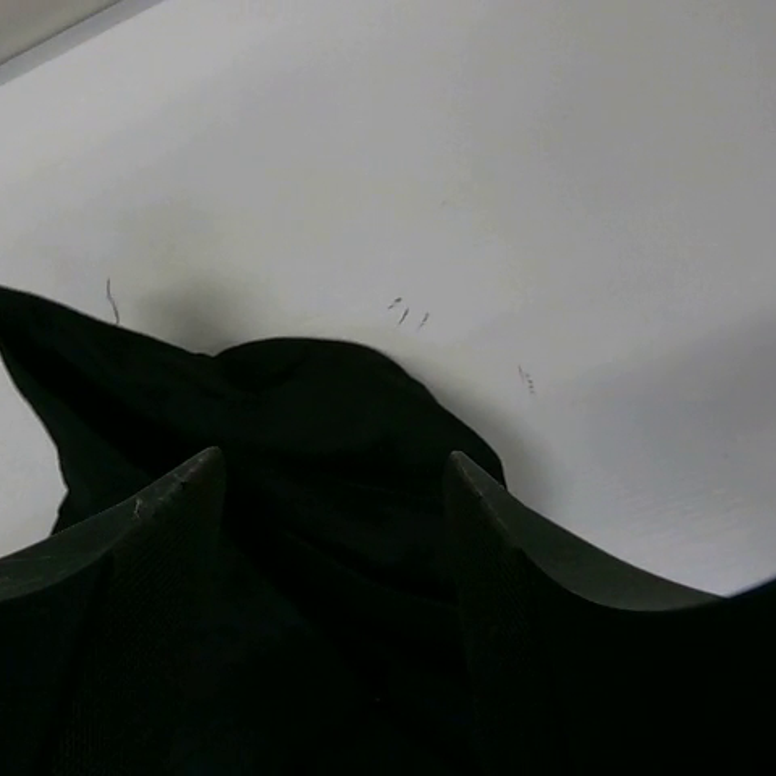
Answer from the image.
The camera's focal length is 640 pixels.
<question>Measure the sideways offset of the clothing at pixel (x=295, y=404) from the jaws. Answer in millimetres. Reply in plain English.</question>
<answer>Something like 33 mm left.</answer>
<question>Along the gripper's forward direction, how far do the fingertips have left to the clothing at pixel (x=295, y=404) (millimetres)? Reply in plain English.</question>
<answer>Approximately 159 mm.</answer>
